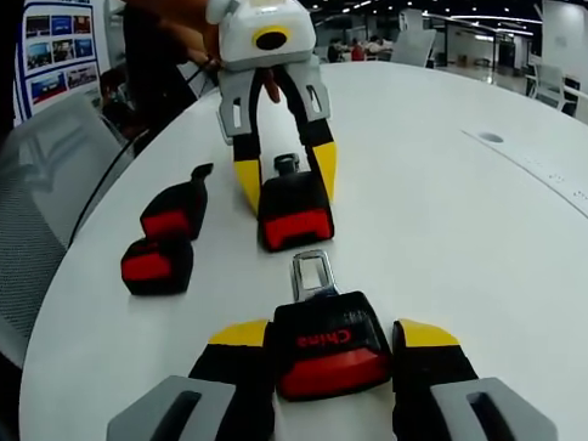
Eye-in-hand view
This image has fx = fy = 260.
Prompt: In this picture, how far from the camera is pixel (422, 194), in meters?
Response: 0.208 m

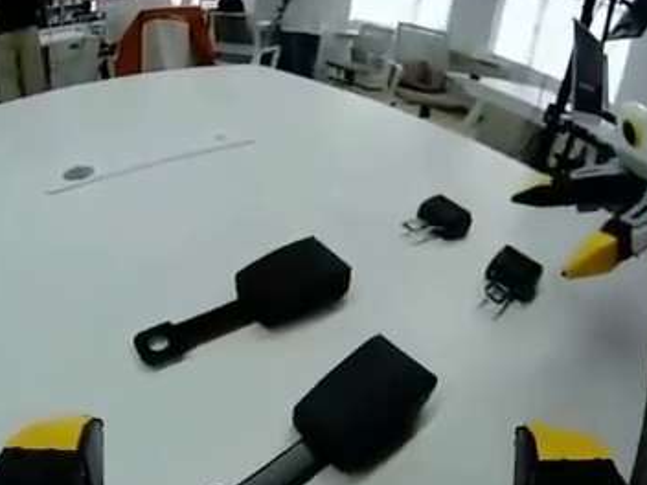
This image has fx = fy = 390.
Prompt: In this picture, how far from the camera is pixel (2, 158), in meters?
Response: 0.404 m

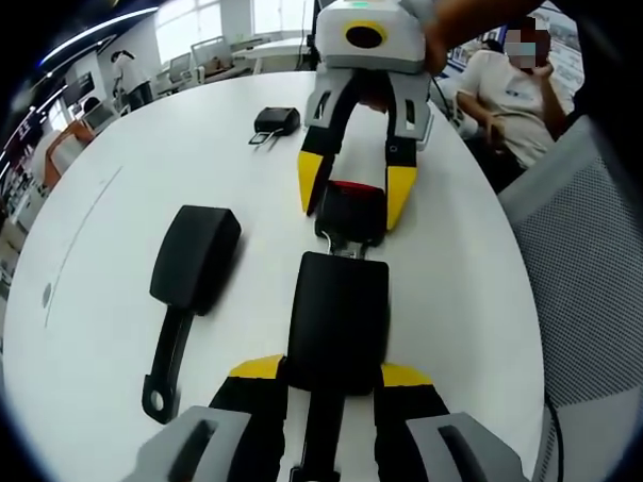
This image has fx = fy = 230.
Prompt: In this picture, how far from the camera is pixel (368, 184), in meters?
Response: 0.209 m

